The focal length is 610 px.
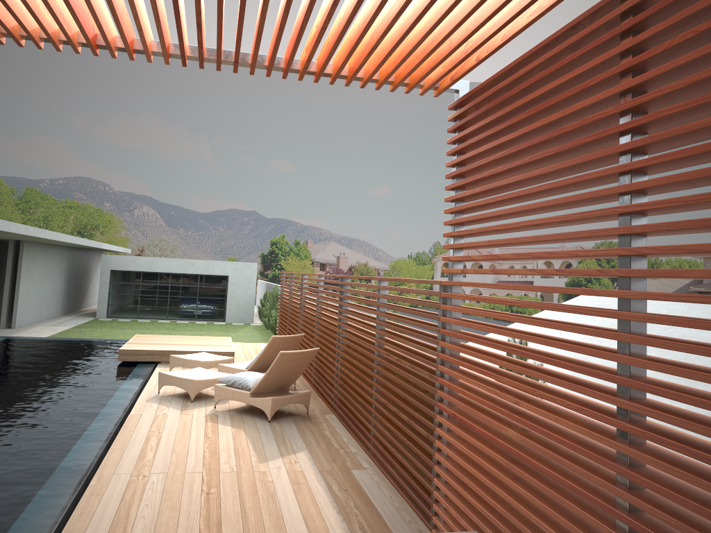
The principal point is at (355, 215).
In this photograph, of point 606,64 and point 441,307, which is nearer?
point 606,64

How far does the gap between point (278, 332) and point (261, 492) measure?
32.7 ft

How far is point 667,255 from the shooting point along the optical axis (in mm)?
2343

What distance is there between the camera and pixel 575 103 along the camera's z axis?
3.05m

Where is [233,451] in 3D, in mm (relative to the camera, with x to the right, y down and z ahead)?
(-1171, 2273, 5896)

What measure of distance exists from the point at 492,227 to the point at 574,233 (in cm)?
86

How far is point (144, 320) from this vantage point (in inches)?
1045

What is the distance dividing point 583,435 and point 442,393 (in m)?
1.66

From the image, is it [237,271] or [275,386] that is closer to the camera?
[275,386]

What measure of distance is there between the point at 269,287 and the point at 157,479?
28411 mm

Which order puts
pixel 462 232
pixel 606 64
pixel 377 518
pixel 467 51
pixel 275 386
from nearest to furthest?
1. pixel 606 64
2. pixel 467 51
3. pixel 462 232
4. pixel 377 518
5. pixel 275 386

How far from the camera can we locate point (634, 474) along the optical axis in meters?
2.31

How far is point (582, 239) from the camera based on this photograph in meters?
2.84

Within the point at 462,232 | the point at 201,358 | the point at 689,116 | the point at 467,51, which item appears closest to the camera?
the point at 689,116

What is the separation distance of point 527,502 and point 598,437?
2.79 feet

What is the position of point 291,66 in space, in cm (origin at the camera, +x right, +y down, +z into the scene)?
(-44, -101, 417)

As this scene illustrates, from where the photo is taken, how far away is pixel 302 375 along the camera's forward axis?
34.1ft

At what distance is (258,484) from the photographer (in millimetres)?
5015

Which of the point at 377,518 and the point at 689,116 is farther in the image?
the point at 377,518

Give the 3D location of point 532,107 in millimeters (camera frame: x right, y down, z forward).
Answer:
(995, -607, 3454)

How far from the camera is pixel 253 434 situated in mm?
6532

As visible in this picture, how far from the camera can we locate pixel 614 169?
8.40 feet

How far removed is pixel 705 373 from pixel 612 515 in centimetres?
78
